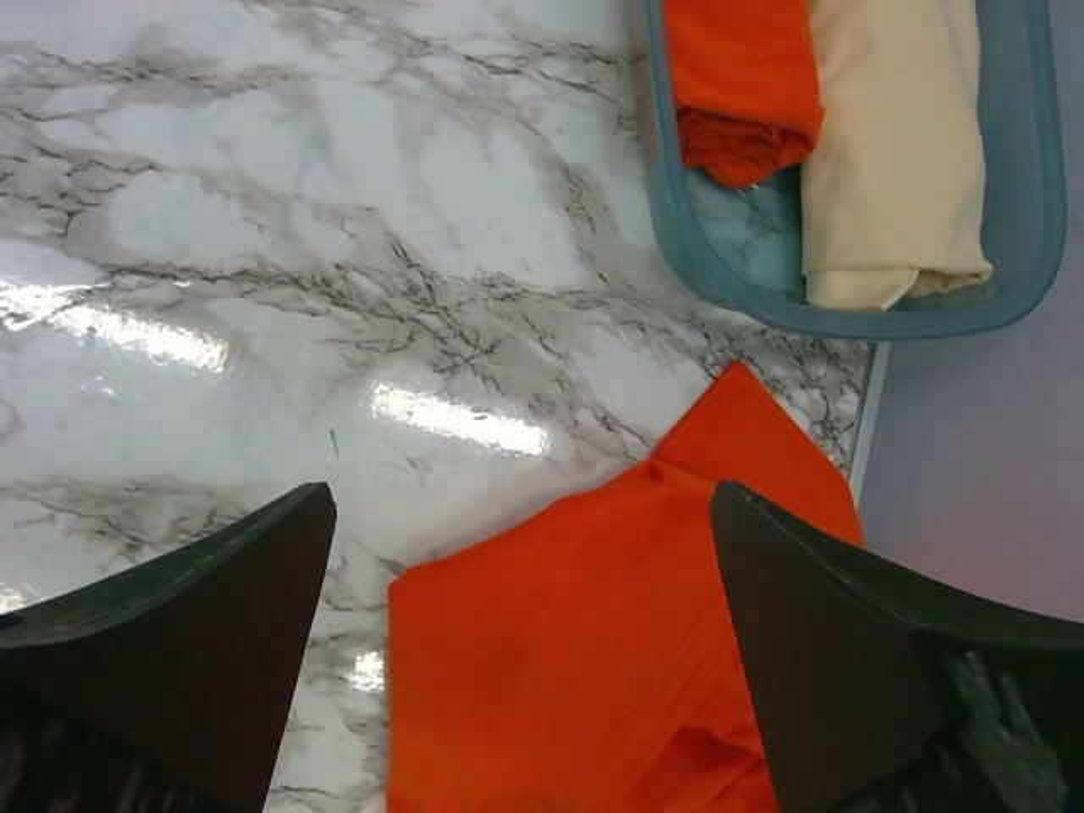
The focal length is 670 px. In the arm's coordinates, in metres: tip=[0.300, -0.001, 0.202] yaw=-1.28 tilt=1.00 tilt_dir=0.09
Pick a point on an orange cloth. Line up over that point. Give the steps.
Orange cloth: pixel (566, 673)
Spot straight below the gripper: (422, 486)
Error right in the picture ≈ 0.059 m
Error up in the picture ≈ -0.083 m
Picture right, in the arm's axes = (cos(yaw), sin(yaw)) = (cos(-1.28), sin(-1.28)) = (0.287, -0.958)
Picture up, in the arm's axes = (-sin(yaw), cos(yaw)) = (0.958, 0.287)
Move = error right × picture right + error up × picture up = 0.059 × (0.287, -0.958) + (-0.083) × (0.958, 0.287) = (-0.063, -0.080) m
Target = tip + move = (0.300, -0.001) + (-0.063, -0.080) = (0.237, -0.081) m
Distance to move = √((-0.063)² + (-0.080)²) = 0.102 m
Lined up already (within 0.02 m)? 0.102 ≥ 0.02, so no
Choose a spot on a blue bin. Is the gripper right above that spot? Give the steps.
Blue bin: pixel (1018, 109)
Spot straight below the gripper: (422, 486)
Error right in the picture ≈ 0.328 m
Error up in the picture ≈ 0.211 m
Picture right, in the arm's axes = (cos(yaw), sin(yaw)) = (cos(-1.28), sin(-1.28)) = (0.287, -0.958)
Picture up, in the arm's axes = (-sin(yaw), cos(yaw)) = (0.958, 0.287)
Move = error right × picture right + error up × picture up = 0.328 × (0.287, -0.958) + 0.211 × (0.958, 0.287) = (0.296, -0.254) m
Target = tip + move = (0.300, -0.001) + (0.296, -0.254) = (0.596, -0.255) m
Distance to move = √(0.296² + (-0.254)²) = 0.390 m
Lined up (within 0.02 m)? 0.390 ≥ 0.02, so no
